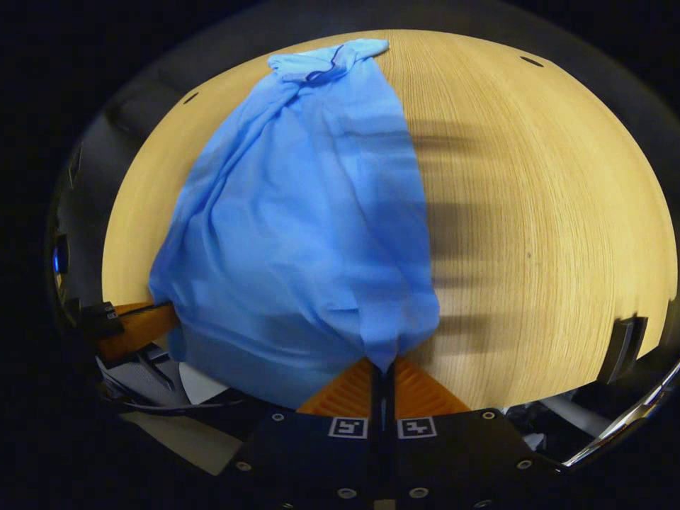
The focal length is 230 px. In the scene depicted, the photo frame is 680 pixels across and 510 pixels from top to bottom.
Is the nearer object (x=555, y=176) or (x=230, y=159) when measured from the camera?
(x=555, y=176)

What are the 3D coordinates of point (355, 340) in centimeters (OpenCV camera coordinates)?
(0.8, 5.8, 12.8)

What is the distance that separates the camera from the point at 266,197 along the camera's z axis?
0.166 metres

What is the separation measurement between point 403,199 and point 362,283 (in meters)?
0.067

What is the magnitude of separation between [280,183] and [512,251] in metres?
0.177

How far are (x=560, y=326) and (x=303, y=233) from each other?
0.656 ft

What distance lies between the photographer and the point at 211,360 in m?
0.164

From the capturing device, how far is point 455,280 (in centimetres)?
12.5

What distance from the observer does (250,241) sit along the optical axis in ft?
0.530

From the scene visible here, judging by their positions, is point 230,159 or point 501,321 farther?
point 230,159

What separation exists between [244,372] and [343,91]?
0.313 meters

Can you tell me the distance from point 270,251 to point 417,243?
0.327ft

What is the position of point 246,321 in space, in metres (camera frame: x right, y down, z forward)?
(-0.073, 0.055, 0.156)

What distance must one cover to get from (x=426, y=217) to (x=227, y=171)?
0.185 meters

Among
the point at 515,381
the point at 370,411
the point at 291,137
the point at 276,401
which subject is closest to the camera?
the point at 370,411

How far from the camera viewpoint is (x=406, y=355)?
127 millimetres

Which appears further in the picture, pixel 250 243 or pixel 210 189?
pixel 210 189

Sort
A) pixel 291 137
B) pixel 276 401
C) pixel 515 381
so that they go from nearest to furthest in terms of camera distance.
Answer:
pixel 515 381, pixel 276 401, pixel 291 137

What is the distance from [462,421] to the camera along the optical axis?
5.3 centimetres

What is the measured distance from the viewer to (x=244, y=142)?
0.186 metres

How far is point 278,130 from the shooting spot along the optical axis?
182mm

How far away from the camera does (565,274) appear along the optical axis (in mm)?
100

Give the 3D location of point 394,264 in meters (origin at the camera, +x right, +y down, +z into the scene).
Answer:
(0.032, 0.006, 0.131)
